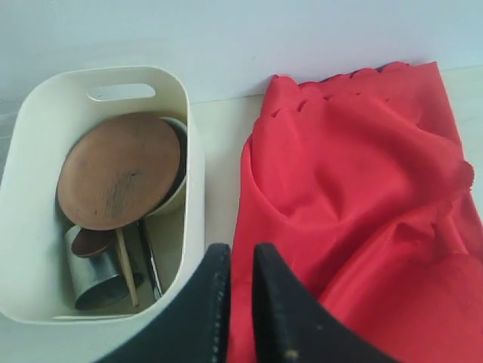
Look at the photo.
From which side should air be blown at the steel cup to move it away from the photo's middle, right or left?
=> right
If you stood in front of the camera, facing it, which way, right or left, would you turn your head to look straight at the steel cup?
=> right
